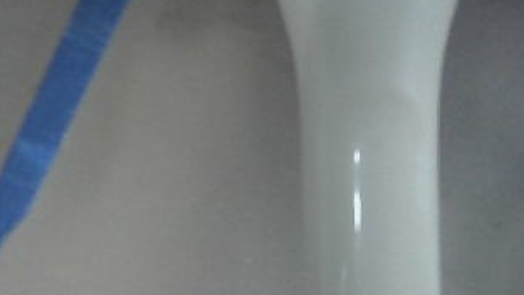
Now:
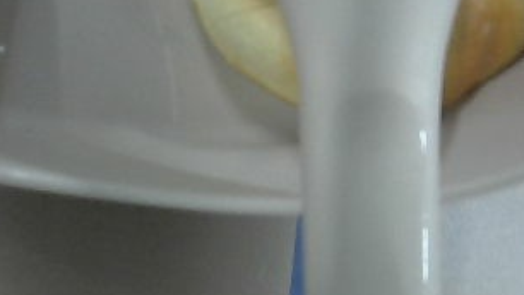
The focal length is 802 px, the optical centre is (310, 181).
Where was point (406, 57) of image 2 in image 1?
moved
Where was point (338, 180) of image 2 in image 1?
moved
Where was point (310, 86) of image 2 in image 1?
moved
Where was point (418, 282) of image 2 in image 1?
moved
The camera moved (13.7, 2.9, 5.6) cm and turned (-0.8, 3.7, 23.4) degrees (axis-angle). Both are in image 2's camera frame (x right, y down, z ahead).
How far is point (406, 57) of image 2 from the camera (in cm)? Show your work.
Match in image 1: it moved, so can't triangulate
Depth ≈ 13.5 cm
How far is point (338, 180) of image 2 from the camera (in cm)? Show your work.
Match in image 1: it moved, so can't triangulate
Depth ≈ 13.5 cm
